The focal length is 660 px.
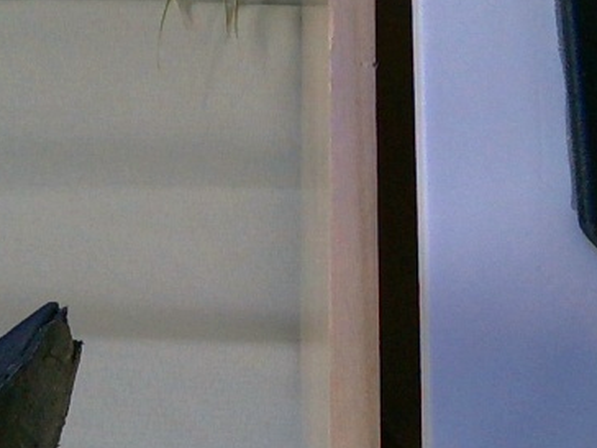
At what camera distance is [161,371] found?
418mm

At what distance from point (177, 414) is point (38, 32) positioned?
0.269 m

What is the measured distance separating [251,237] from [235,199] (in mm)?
28

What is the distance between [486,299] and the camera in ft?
0.416

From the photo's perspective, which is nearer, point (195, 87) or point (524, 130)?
point (524, 130)

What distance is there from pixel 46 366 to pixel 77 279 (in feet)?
1.177

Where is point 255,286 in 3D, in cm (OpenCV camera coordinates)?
(-2.9, 4.1, 43.9)

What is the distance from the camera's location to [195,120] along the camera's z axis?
0.443 m

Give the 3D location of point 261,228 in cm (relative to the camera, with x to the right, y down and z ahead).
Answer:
(-2.5, 0.3, 44.6)

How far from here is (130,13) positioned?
0.436 meters

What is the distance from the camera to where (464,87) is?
0.426 ft

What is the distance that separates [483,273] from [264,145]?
33.2 cm

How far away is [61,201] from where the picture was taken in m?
0.435

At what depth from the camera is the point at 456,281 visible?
128 millimetres

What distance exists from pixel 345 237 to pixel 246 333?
307 millimetres

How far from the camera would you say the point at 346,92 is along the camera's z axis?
138 mm

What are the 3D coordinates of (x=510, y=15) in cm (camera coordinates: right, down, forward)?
(4.2, -4.2, 13.0)

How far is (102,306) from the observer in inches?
16.79

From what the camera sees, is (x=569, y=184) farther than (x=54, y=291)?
No

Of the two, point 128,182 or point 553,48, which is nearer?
point 553,48

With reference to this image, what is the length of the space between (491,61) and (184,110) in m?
0.336
